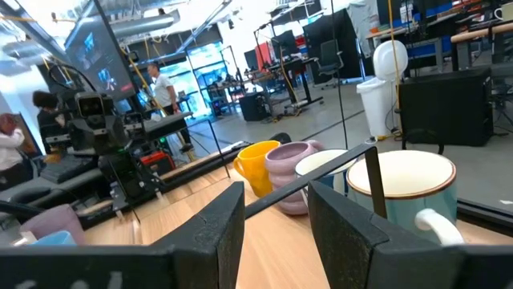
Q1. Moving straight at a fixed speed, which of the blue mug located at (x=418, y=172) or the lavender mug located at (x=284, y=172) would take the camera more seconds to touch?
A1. the lavender mug

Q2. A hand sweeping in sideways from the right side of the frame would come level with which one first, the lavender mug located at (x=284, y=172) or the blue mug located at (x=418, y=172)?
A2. the blue mug

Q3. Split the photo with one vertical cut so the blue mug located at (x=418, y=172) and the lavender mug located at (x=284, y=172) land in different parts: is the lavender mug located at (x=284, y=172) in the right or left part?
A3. left

